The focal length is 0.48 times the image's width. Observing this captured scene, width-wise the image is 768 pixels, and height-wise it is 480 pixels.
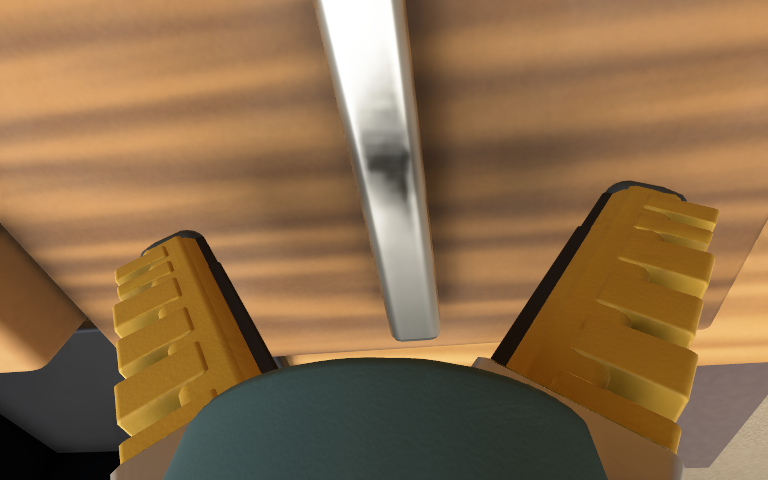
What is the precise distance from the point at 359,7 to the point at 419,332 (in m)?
0.117

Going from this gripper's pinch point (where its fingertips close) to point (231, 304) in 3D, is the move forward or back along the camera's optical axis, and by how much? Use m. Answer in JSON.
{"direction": "back", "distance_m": 0.031}

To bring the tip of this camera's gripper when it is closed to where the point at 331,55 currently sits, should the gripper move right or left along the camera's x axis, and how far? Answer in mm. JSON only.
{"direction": "left", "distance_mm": 17}

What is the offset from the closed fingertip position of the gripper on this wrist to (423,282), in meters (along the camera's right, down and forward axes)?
(0.011, 0.013, 0.023)

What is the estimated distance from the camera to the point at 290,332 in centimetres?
19.6

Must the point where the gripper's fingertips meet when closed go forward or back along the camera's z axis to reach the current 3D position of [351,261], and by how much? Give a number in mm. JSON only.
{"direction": "forward", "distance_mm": 47}

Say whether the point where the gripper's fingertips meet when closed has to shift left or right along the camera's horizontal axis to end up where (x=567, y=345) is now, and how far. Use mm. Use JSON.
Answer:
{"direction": "right", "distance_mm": 26}

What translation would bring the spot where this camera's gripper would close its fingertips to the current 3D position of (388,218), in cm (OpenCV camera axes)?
(-0.2, -1.0, 0.6)

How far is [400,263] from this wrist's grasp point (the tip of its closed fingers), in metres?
0.018

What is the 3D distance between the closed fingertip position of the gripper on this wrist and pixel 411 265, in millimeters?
20

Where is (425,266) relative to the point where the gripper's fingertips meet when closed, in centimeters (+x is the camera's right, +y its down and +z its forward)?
(1.1, 0.7, 1.8)

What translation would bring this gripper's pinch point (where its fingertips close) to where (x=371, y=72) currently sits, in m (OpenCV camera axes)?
(-0.007, -0.045, -0.021)

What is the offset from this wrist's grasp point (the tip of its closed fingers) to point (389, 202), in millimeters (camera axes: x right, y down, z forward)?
(-2, -14, 2)

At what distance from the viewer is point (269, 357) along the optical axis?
74mm

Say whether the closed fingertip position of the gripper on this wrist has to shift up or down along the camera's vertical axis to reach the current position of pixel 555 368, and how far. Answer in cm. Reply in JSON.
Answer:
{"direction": "down", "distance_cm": 1.8}

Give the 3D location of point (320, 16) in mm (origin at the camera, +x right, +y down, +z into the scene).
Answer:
(-15, -53, 91)

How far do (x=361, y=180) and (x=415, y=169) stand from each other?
1.7cm

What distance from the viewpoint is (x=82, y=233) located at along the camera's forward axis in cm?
16.2

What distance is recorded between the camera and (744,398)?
5.240 feet

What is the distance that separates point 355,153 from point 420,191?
0.92 inches
